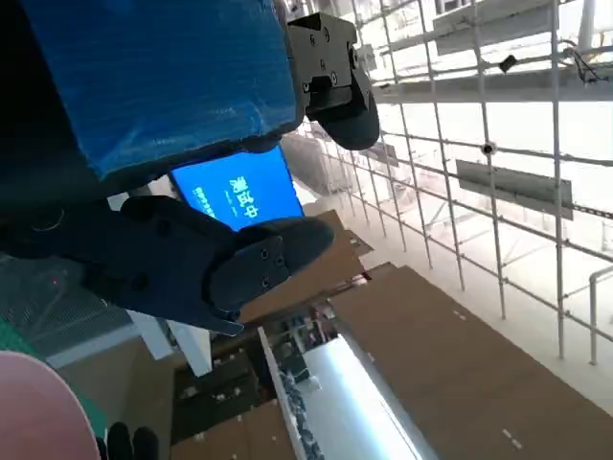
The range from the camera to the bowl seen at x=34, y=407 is 321 millimeters.
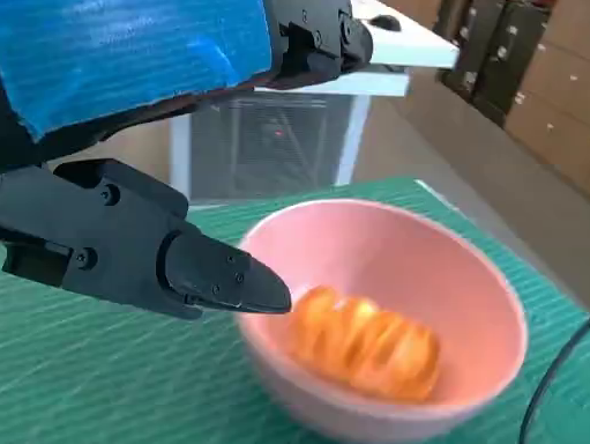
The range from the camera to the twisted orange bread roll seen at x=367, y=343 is 339 millimeters.
